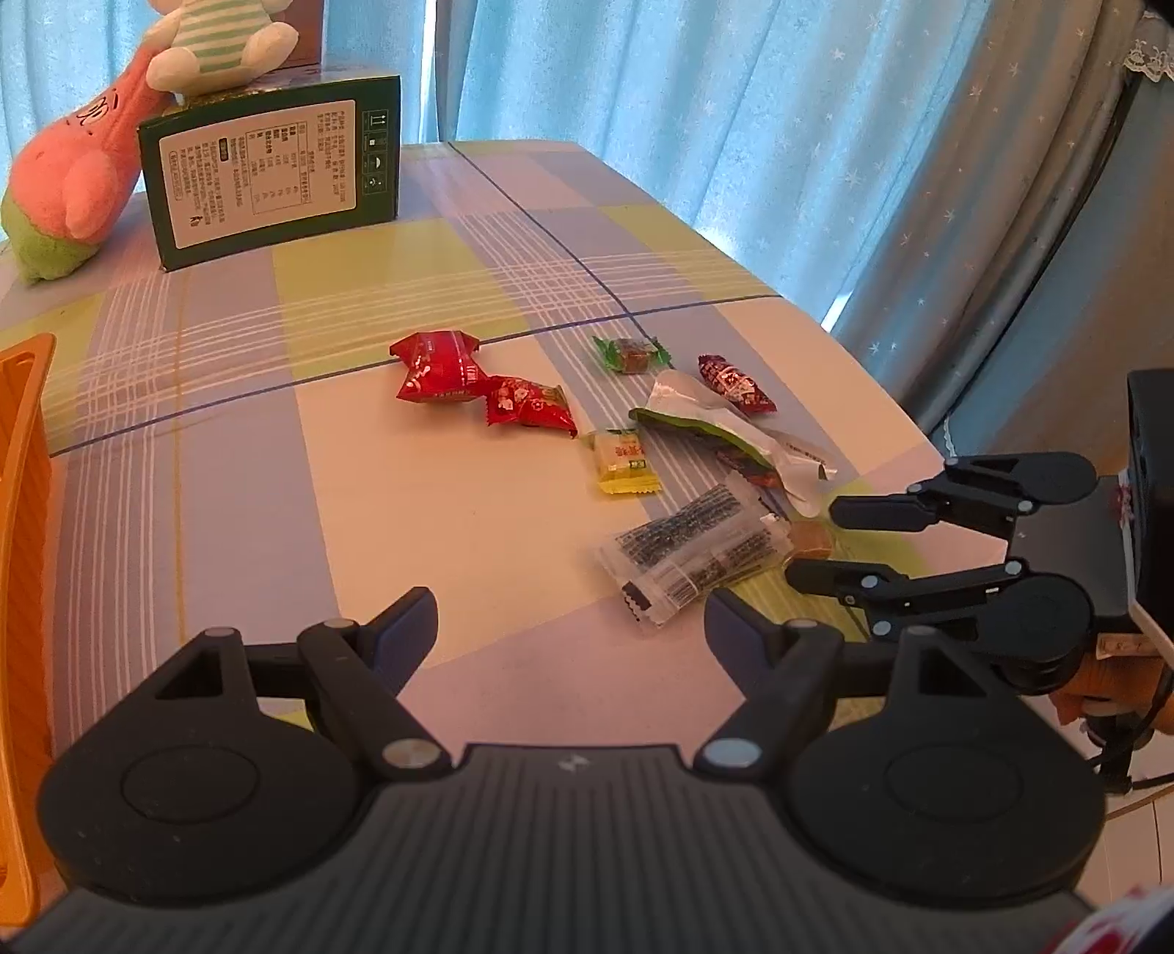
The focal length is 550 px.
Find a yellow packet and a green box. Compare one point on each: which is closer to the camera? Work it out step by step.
Yellow packet: at (621, 465), depth: about 26.6 cm
Green box: at (287, 157), depth: about 32.3 cm
Comparison: 26.6 < 32.3
Answer: yellow packet
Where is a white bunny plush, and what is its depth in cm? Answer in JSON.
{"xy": [234, 57], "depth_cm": 25.5}
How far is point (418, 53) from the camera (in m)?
0.500
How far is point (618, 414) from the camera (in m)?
0.304
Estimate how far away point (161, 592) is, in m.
0.185
